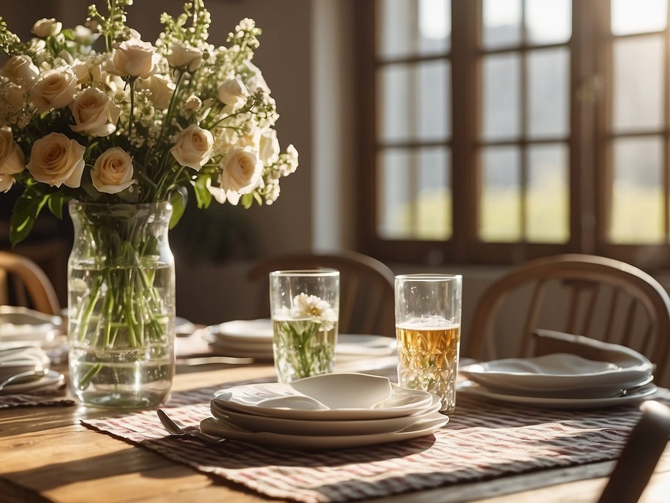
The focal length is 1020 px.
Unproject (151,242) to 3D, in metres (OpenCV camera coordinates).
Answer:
(-0.25, -0.01, 1.40)

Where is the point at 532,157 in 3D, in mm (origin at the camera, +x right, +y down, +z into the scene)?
(766, -364, 3984)

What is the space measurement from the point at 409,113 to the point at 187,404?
3167 millimetres

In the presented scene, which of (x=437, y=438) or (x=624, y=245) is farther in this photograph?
(x=624, y=245)

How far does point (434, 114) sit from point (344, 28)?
0.62m

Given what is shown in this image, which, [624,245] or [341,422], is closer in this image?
[341,422]

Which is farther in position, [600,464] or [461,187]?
[461,187]

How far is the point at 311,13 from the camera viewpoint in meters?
4.46

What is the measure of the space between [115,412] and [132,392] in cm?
4

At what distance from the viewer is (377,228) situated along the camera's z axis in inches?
181

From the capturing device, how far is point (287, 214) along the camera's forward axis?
471cm

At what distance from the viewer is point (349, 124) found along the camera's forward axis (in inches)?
183

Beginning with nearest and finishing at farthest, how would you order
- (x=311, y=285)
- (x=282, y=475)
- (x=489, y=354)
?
(x=282, y=475), (x=311, y=285), (x=489, y=354)

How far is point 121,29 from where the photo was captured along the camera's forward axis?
140cm

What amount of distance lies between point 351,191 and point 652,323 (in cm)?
286

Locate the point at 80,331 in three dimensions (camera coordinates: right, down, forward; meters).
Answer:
(-0.35, 0.11, 1.39)

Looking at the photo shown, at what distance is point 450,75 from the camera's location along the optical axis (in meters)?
4.24

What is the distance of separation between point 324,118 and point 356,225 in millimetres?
517

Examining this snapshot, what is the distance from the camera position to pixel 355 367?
5.48 ft

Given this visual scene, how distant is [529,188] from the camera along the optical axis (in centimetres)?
399

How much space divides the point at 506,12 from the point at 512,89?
30 centimetres

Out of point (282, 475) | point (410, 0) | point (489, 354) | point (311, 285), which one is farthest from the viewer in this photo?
point (410, 0)

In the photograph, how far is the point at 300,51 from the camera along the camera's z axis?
455 cm
